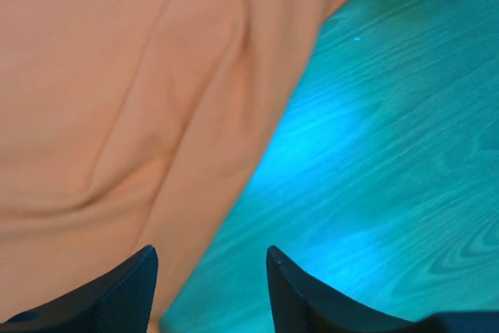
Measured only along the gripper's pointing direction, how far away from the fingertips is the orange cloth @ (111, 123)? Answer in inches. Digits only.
4.8
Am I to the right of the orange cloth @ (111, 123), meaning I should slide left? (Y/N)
Y
